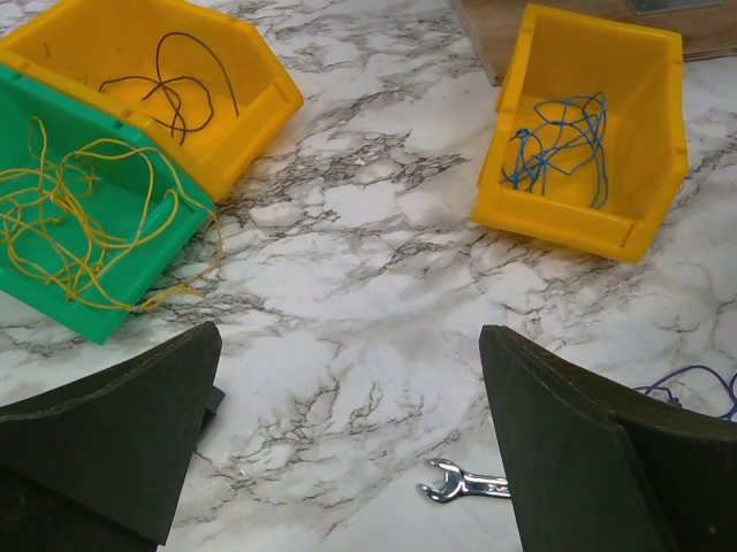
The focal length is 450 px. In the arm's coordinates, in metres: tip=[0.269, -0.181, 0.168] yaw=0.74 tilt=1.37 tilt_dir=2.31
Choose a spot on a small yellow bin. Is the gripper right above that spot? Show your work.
Small yellow bin: at (83, 45)
Going straight down, the gripper lands at: (352, 427)
Gap right in the image ≈ -0.220 m
Gap up in the image ≈ 0.280 m
Image right, in the arm's axes = (cos(yaw), sin(yaw)) = (cos(0.74), sin(0.74)) = (0.738, 0.674)
Image up, in the arm's axes = (-sin(yaw), cos(yaw)) = (-0.674, 0.738)
Move = gap right * image right + gap up * image up = -0.220 * (0.738, 0.674) + 0.280 * (-0.674, 0.738) = (-0.351, 0.058) m
New position = tip + move = (0.269, -0.181) + (-0.351, 0.058) = (-0.082, -0.123) m
Distance to move = sqrt((-0.351)^2 + 0.058^2) = 0.356 m
Lined up (within 0.02 m)? 0.356 >= 0.02, so no
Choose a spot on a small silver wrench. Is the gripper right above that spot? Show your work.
Small silver wrench: at (462, 483)
Going straight down, the gripper lands at: (352, 427)
Gap right in the image ≈ 0.067 m
Gap up in the image ≈ -0.032 m
Image right, in the arm's axes = (cos(yaw), sin(yaw)) = (cos(0.74), sin(0.74)) = (0.738, 0.674)
Image up, in the arm's axes = (-sin(yaw), cos(yaw)) = (-0.674, 0.738)
Move = gap right * image right + gap up * image up = 0.067 * (0.738, 0.674) + (-0.032) * (-0.674, 0.738) = (0.071, 0.022) m
New position = tip + move = (0.269, -0.181) + (0.071, 0.022) = (0.340, -0.159) m
Distance to move = sqrt(0.071^2 + 0.022^2) = 0.074 m
Lined up (within 0.02 m)? 0.074 >= 0.02, so no
